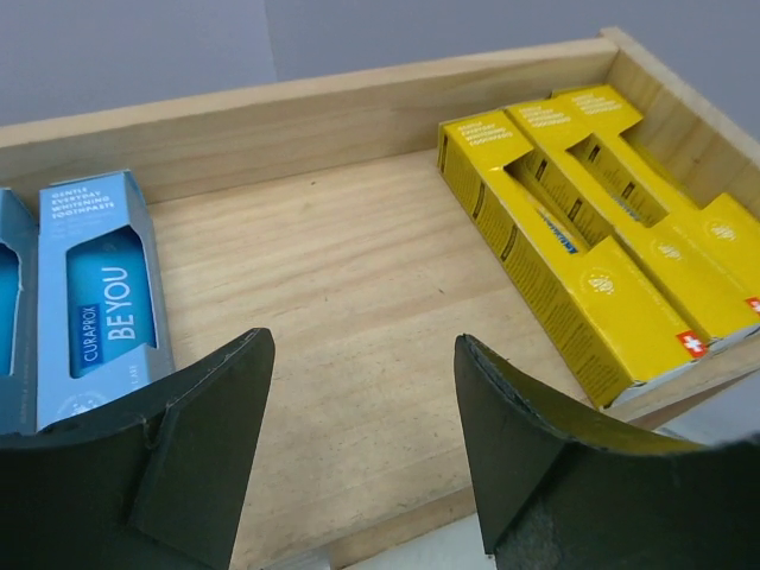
> What is the remaining forward travel for the fingers to reach the light blue carton near (101, 321)? [inches] Tell me briefly.
Roughly 0.9 in.
> is the light blue carton near (101, 321) more right than the gripper fingers
(yes/no)
no
> Should the jaws be shifted right to match up with the yellow toothpaste carton near (721, 226)? (yes/no)
yes
